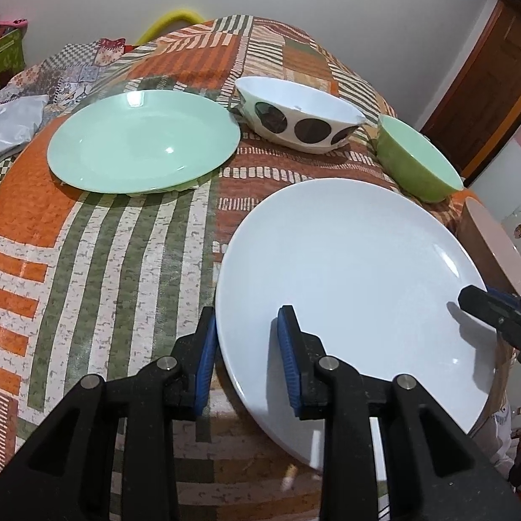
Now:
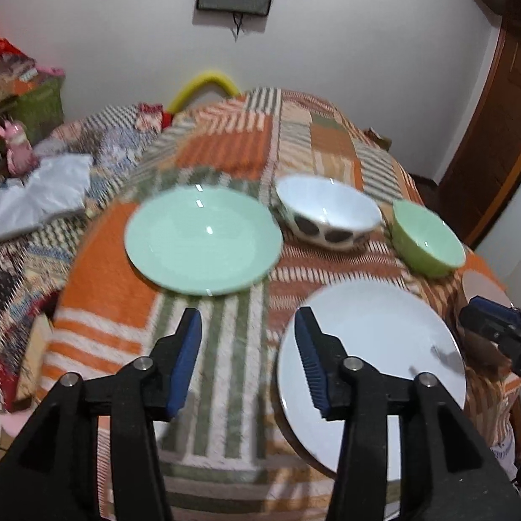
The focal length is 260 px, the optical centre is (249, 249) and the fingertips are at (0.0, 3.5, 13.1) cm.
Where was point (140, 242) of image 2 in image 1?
[66, 149]
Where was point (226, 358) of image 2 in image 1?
[151, 280]
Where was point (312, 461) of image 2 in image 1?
[271, 445]
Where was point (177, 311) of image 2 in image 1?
[95, 219]
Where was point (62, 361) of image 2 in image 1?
out of view
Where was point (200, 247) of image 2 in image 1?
[135, 148]
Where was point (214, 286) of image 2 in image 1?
[147, 185]
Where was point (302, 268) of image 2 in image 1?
[266, 167]
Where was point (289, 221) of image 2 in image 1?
[250, 116]
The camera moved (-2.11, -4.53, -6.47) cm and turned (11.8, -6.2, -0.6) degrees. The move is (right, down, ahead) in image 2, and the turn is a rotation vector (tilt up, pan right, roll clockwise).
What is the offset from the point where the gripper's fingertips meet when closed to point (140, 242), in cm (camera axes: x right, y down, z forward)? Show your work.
Match in image 1: (66, 149)
Lens distortion: too large to triangulate
Depth ~ 27.4 cm
Right of the camera ~ -12.3 cm
Down from the camera ~ -0.8 cm
From the fingertips = (right, down, depth) - fingertips = (-12.3, -0.8, 27.4) - (0.0, 3.5, 13.1) = (-12.3, -4.3, 14.3) cm
Is that point where the fingertips would close? no
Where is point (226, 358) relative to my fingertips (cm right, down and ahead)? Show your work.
Match in image 1: (151, 280)
Lens distortion: small
Corrected for the turn = (151, 280) rotated by (-11.8, 6.2, 0.6) degrees = (178, 334)
Disparity in x = 178 - 226 = -48 px
Pixels from centre = 178 - 249 = -71 px
Depth = (focal length * move right - pixels from centre * move ahead) / disparity = (260 * (-2.11) - (-71) * (-6.47)) / (-48) = (-548.6 - 459.37) / (-48) = -1007.97 / (-48) = 21.0 cm
Right of the camera ~ -2.1 cm
Down from the camera ~ 9.5 cm
From the fingertips = (right, down, depth) - fingertips = (-2.1, 9.5, 21.0) - (0.0, 3.5, 13.1) = (-2.1, 6.0, 7.9) cm
Is that point where the fingertips would close? no
